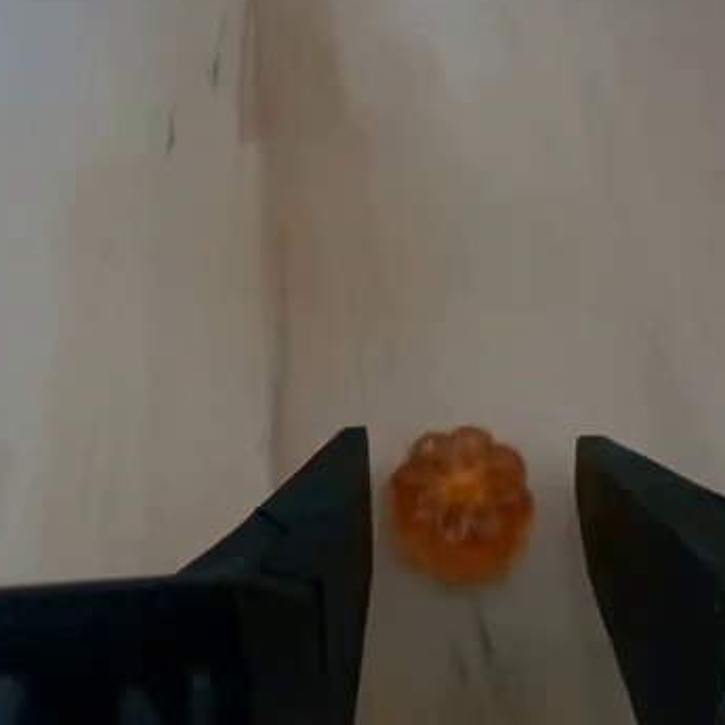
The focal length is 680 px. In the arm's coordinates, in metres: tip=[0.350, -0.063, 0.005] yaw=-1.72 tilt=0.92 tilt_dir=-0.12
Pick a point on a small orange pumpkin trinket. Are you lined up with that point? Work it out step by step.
Small orange pumpkin trinket: pixel (461, 501)
Spot straight below the gripper: (512, 474)
Gap right in the image ≈ -0.008 m
Gap up in the image ≈ -0.004 m
Image right, in the arm's axes = (cos(yaw), sin(yaw)) = (cos(-1.72), sin(-1.72)) = (-0.149, -0.989)
Image up, in the arm's axes = (-sin(yaw), cos(yaw)) = (0.989, -0.149)
Move = gap right × image right + gap up × image up = -0.008 × (-0.149, -0.989) + (-0.004) × (0.989, -0.149) = (-0.003, 0.009) m
Target = tip + move = (0.350, -0.063) + (-0.003, 0.009) = (0.347, -0.054) m
Length of the move = √((-0.003)² + 0.009²) = 0.009 m
Lined up (within 0.02 m)? 0.009 < 0.02, so yes
